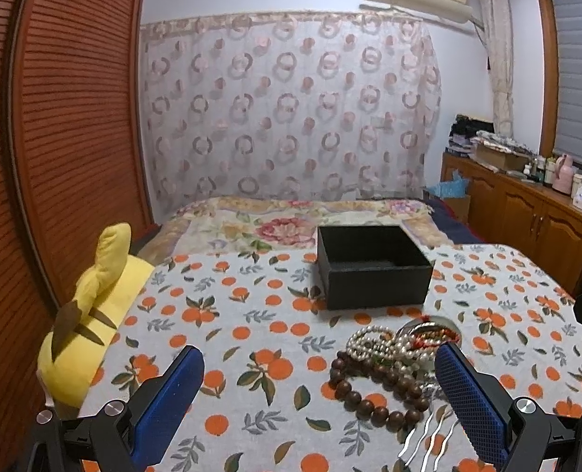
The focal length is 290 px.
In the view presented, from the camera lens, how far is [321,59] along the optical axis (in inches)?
72.49

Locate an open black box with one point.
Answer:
[371, 266]

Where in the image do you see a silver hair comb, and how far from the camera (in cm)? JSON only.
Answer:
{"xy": [427, 454], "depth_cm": 15.6}

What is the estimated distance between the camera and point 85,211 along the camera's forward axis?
0.774 meters

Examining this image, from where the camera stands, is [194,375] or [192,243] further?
[192,243]

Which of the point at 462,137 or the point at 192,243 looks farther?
the point at 462,137

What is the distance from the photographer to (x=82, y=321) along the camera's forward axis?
0.422 m

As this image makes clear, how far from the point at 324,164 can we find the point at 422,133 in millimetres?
840

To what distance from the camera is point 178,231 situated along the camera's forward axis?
1141 millimetres

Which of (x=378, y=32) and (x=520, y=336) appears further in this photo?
(x=378, y=32)

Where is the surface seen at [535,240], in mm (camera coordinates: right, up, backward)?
(1339, 16, -1164)

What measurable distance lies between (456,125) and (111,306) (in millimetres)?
2496

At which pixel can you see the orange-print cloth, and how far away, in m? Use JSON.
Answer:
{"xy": [250, 349], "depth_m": 0.280}

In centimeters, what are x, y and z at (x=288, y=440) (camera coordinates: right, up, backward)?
(-0.6, -15.9, -18.4)

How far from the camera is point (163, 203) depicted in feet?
7.299

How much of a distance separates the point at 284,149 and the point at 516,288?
195.3 centimetres

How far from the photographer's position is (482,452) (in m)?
0.050

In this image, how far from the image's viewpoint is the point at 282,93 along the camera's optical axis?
1.944 m

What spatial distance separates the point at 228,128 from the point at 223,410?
2.093m

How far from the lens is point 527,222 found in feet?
4.034
